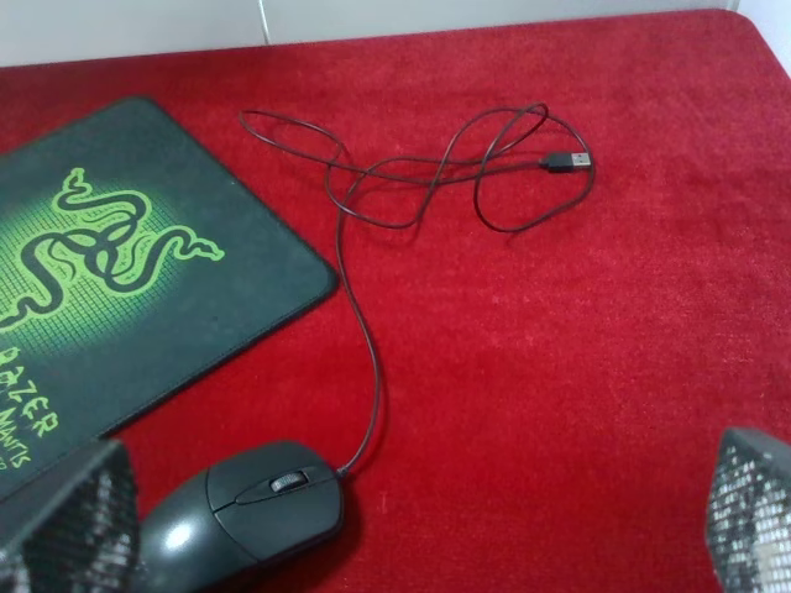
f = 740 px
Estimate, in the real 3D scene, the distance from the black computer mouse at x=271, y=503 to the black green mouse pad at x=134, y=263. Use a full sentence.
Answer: Measured in 3D, the distance from the black computer mouse at x=271, y=503 to the black green mouse pad at x=134, y=263 is 21.5 cm.
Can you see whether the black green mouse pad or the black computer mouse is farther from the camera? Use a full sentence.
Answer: Comparing the black computer mouse and the black green mouse pad, the more distant object is the black green mouse pad.
